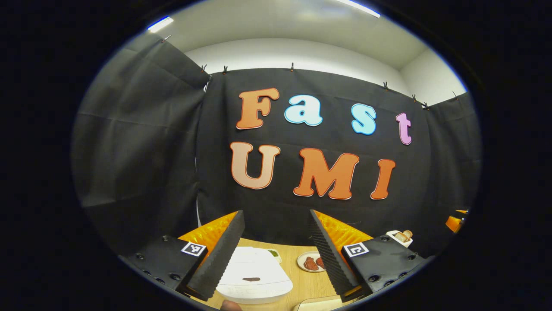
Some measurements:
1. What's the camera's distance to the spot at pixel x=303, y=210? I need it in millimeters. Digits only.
656
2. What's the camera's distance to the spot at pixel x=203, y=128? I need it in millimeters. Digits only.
789
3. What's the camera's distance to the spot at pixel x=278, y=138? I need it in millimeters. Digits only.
699
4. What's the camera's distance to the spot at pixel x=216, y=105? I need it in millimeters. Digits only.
790
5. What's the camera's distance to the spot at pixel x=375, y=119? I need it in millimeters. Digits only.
609
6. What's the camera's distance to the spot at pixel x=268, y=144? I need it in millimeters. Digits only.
706
